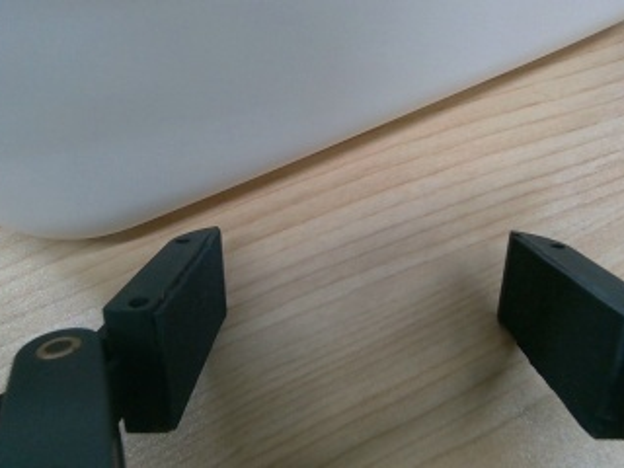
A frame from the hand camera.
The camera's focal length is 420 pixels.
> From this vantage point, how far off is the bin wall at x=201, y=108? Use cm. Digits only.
8.2
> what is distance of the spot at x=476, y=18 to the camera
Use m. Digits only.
0.111
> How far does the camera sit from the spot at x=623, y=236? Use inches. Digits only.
4.6
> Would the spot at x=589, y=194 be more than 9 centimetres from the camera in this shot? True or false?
true
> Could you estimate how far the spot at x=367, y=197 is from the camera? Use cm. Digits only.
12.4
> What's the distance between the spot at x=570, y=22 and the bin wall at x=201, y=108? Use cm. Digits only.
12.2
